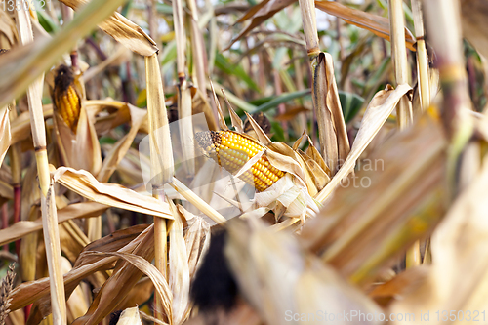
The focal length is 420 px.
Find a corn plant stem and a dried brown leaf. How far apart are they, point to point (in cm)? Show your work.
Corn plant stem: at (45, 183), depth ≈ 58.5 cm
Dried brown leaf: at (108, 192), depth ≈ 62.4 cm
Gap in the image plane ≈ 7.7 cm
Depth gap = 62.4 − 58.5 = 3.9 cm
Distance = √(gap in the image plane² + depth gap²) = √(7.7² + 3.9²) = 8.6 cm
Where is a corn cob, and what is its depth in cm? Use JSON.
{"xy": [238, 156], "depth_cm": 64.8}
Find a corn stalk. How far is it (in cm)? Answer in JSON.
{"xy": [159, 157], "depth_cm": 62.3}
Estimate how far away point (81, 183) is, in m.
0.612
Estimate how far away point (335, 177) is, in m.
0.695
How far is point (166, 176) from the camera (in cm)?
62.6
